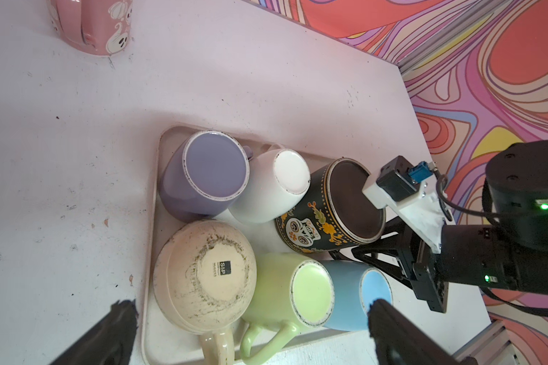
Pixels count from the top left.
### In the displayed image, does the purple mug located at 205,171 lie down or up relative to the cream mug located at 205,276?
up

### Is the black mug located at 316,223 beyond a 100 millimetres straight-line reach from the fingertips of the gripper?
yes

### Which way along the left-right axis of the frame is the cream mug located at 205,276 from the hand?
left

